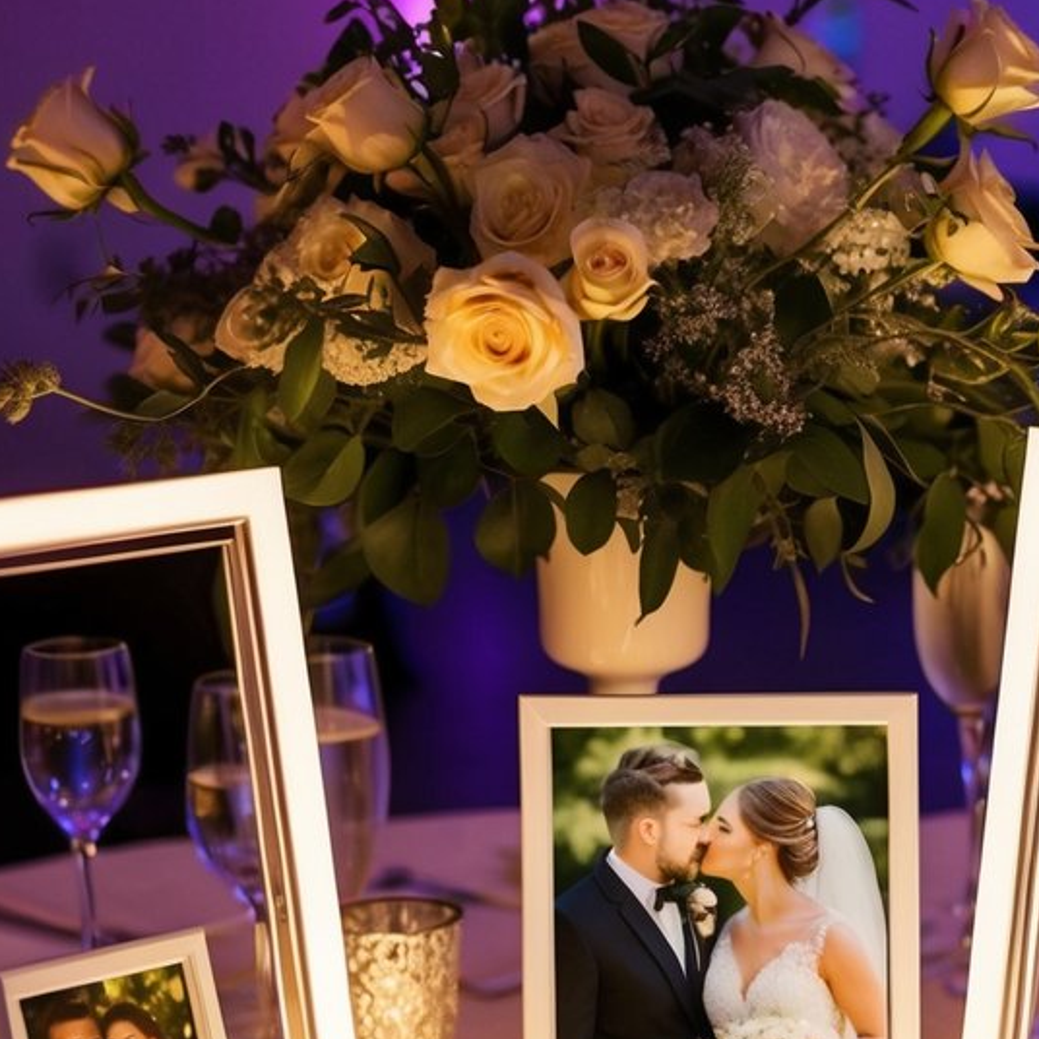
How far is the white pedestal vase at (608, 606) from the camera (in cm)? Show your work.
Edges: (537, 610), (711, 610)
Actual size ≈ 13.0 cm
Apparent size = 711 − 537 = 174 px
Focal length ≈ 2390 px
Distance from the camera = focal length × actual size / apparent size = 2390 × 13.0 / 174 = 178.6 cm
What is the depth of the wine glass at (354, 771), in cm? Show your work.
Edges: (326, 637), (359, 897)
Actual size ≈ 20.2 cm
Apparent size = √((359 − 326)² + (897 − 637)²) = 262 px
Distance from the camera = focal length × actual size / apparent size = 2390 × 20.2 / 262 = 184.3 cm
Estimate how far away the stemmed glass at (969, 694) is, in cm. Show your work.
Edges: (967, 542), (964, 989)
Actual size ≈ 37.5 cm
Apparent size = √((967 − 964)² + (989 − 542)²) = 447 px
Distance from the camera = focal length × actual size / apparent size = 2390 × 37.5 / 447 = 200.5 cm
